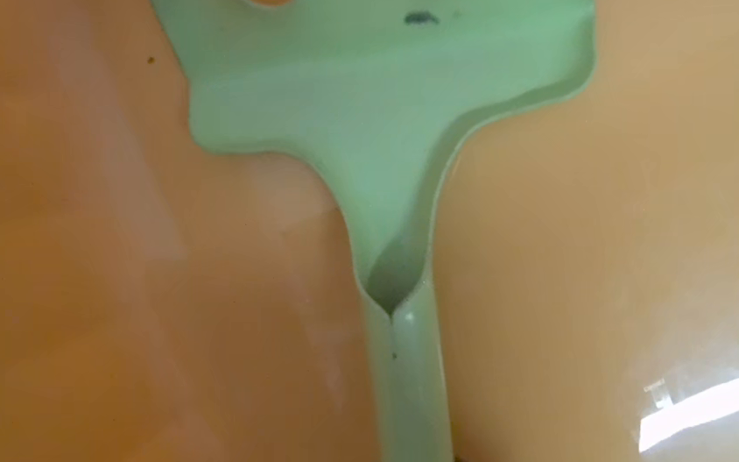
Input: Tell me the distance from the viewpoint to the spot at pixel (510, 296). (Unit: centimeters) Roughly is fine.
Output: 11 centimeters
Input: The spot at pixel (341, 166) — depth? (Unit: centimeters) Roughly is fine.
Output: 9 centimeters
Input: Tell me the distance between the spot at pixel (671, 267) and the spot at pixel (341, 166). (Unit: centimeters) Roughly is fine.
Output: 6 centimeters
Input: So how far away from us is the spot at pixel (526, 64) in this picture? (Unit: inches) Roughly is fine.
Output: 3 inches
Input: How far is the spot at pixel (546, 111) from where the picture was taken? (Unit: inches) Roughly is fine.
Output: 4 inches
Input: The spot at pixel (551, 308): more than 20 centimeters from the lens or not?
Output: No
